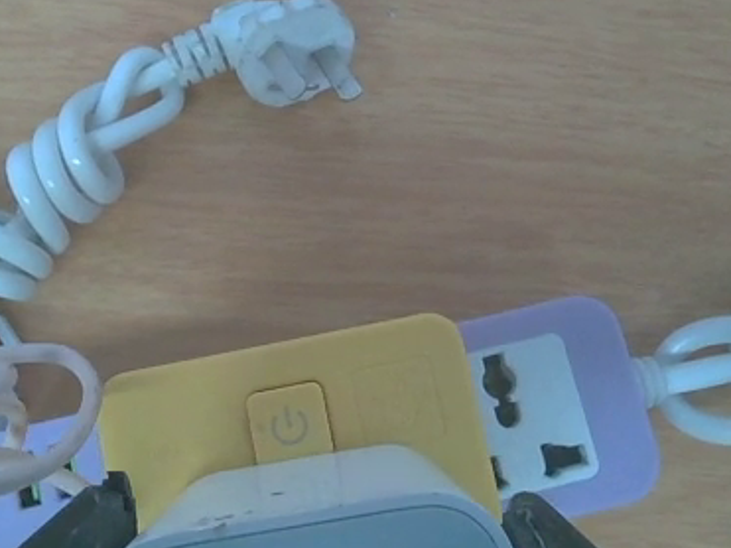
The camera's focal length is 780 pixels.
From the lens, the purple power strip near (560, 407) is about 182 millimeters away.
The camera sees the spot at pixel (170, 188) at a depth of 216 millimeters.
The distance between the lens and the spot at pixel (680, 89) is 227 millimeters.
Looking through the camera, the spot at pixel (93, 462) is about 172 millimeters away.
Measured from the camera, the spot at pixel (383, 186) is 219 millimeters away.
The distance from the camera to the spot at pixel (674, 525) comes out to 207 millimeters.
